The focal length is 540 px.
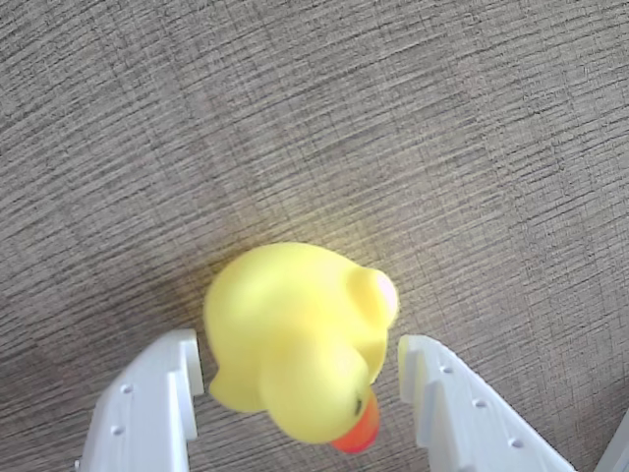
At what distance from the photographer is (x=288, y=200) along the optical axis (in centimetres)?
10.2

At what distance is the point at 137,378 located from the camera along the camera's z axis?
8.6cm

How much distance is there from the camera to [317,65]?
0.298ft

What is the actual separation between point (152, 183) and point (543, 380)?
115 millimetres

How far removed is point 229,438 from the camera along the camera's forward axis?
13.1cm

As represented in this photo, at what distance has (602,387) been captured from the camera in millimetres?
149

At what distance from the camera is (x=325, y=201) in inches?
4.08

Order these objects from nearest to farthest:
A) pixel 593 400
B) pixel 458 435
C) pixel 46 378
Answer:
pixel 458 435 < pixel 46 378 < pixel 593 400

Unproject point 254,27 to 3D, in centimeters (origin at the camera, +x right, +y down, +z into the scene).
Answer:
(-1.7, -3.5, 8.5)

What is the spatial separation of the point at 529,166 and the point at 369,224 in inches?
1.42

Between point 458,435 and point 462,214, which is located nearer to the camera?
point 458,435

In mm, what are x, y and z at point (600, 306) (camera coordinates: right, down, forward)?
(67, 20, 132)

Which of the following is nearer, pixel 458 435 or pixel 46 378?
pixel 458 435

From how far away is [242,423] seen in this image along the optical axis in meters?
0.13

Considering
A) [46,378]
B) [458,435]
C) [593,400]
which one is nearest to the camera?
[458,435]

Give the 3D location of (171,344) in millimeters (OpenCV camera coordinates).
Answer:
(-36, 22, 98)

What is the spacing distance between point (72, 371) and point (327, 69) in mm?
92

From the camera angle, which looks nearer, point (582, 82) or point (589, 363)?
point (582, 82)

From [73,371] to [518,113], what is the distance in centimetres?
11.7

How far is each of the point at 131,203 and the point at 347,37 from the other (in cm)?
5.1

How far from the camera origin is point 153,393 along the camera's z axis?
3.22 inches

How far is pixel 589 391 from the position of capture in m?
0.15

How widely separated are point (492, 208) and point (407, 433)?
70 millimetres
